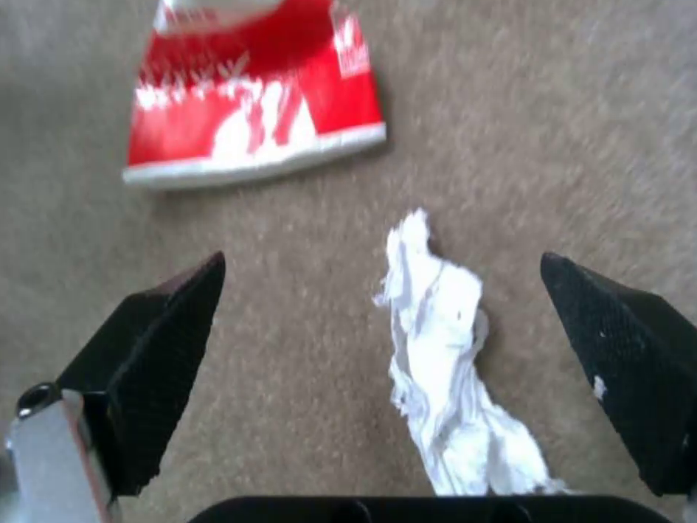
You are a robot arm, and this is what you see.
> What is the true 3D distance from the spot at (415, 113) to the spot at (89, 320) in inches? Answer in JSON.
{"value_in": 9.5}
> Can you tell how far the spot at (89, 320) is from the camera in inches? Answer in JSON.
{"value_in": 9.2}
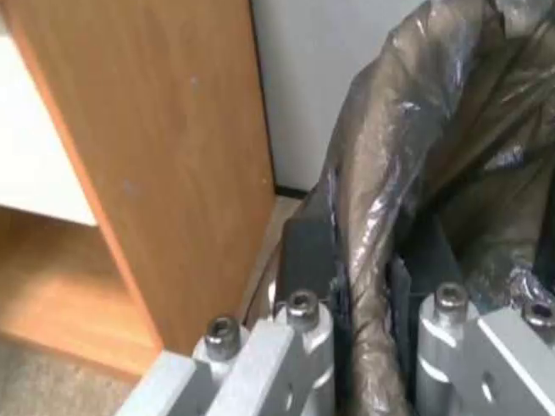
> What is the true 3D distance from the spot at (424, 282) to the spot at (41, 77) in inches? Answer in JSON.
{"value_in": 10.4}
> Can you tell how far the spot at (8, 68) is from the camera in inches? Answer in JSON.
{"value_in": 11.0}
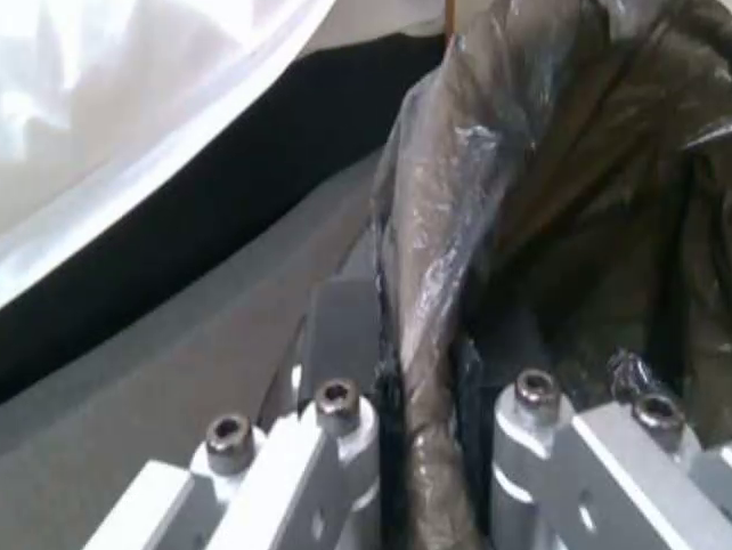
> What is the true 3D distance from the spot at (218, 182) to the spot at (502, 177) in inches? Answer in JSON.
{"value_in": 17.0}
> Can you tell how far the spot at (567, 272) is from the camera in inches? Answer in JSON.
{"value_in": 6.9}
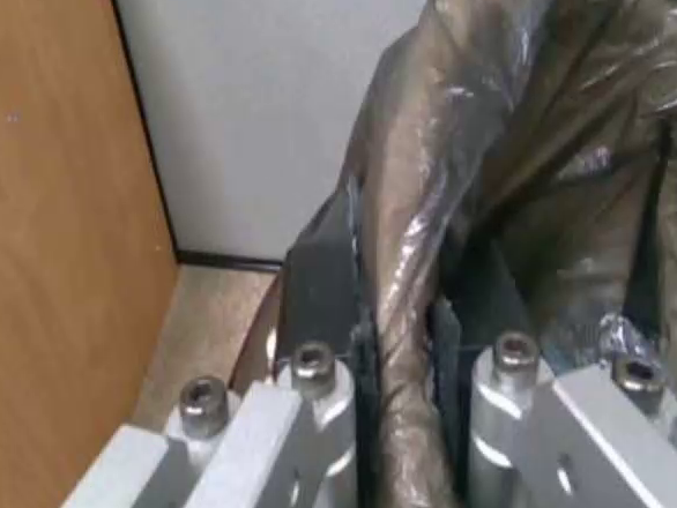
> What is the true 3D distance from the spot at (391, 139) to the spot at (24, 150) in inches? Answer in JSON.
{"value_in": 14.3}
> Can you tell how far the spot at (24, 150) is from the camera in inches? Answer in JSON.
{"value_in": 15.7}
